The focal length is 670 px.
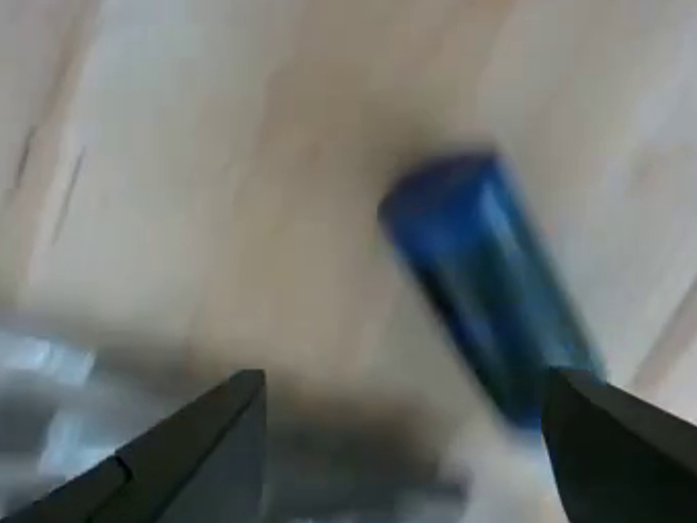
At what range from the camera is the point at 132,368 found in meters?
0.191

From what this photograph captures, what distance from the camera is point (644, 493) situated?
80 millimetres

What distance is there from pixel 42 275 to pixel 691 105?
0.181 m

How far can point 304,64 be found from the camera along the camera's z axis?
0.549ft

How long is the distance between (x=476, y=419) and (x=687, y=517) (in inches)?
5.53

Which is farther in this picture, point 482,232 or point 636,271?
point 636,271

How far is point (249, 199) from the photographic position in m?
0.178

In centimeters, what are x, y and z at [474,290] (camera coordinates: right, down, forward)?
(3.0, 0.7, 16.0)

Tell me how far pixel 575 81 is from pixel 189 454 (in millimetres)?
145

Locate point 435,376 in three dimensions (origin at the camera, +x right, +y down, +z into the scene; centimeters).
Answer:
(2.7, 3.5, 20.3)

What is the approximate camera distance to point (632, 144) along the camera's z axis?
0.602ft

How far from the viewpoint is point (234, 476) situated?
0.084 meters

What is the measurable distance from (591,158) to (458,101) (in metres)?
0.042

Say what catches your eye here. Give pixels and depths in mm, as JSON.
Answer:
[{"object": "tube", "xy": [488, 316], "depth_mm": 163}]

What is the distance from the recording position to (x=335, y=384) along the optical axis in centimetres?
20.0

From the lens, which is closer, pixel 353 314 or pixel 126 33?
pixel 126 33

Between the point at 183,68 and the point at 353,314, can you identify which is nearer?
the point at 183,68

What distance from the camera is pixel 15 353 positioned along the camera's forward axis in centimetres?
18.6
